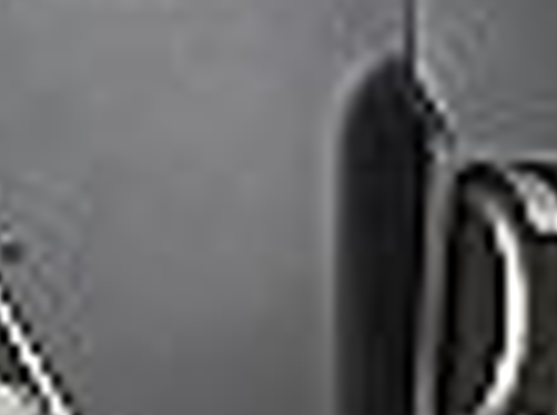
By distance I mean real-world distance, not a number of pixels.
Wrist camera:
**Question:** How far would I have to move to get from point (197, 96) to point (106, 237) in a straight line? No need to be exact.
**Answer:** 76 mm

**Question:** From this vantage point, how far off is point (217, 207)? No need to be exact.
**Answer:** 412 mm

**Question:** What is the depth value of point (35, 15)? No need to be exact.
**Answer:** 404 mm

